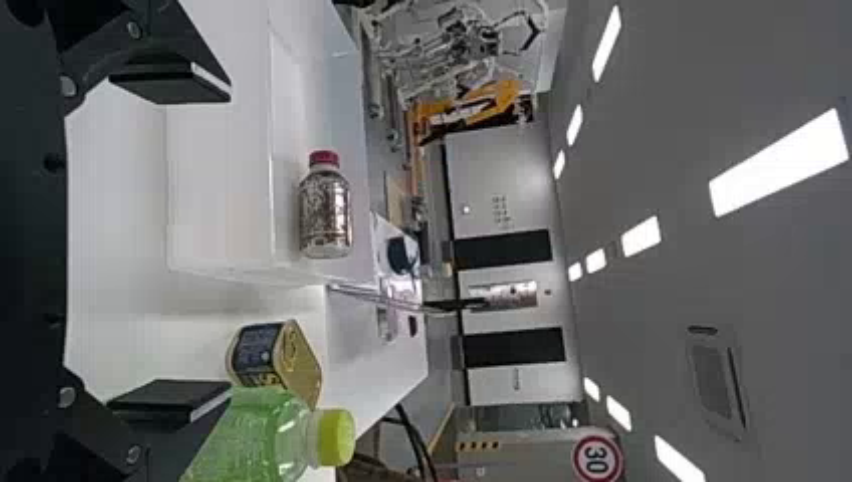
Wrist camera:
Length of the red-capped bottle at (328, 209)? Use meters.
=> My estimate is 0.134 meters.
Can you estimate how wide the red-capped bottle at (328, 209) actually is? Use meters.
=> Looks like 0.058 meters.
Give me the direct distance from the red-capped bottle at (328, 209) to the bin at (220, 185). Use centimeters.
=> Best guess: 18.7 centimeters.
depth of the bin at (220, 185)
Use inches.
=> Around 12.8 inches.
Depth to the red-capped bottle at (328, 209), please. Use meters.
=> I'd estimate 0.507 meters.
